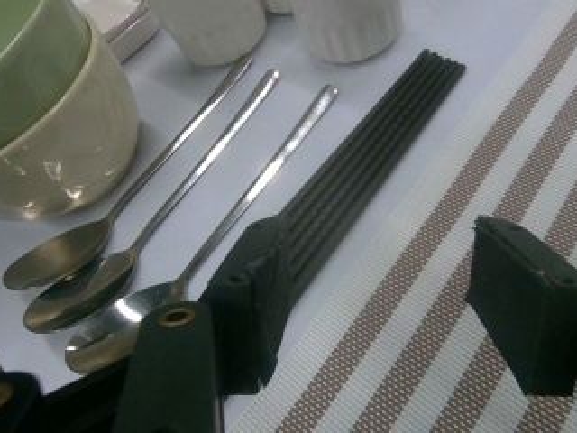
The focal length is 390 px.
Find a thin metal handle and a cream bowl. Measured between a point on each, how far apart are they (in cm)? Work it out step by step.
Thin metal handle: pixel (265, 85), depth ≈ 24.1 cm
Cream bowl: pixel (53, 172), depth ≈ 18.2 cm
Offset in the image plane ≈ 10.6 cm
Depth offset = 24.1 - 18.2 = 5.9 cm
Distance = √(offset in the image plane² + depth offset²) = √(10.6² + 5.9²) = 12.1 cm
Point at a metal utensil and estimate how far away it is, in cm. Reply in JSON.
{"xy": [60, 257], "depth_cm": 19.9}
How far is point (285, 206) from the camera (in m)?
0.192
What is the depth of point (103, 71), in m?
0.189
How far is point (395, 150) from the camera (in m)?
0.195
